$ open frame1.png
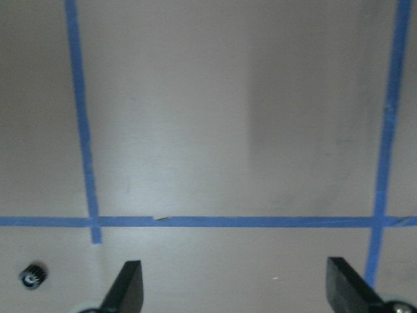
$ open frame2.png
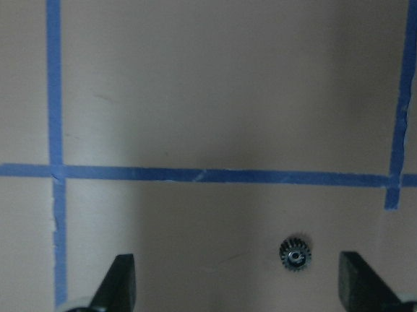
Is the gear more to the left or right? right
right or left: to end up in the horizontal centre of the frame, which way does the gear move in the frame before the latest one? right
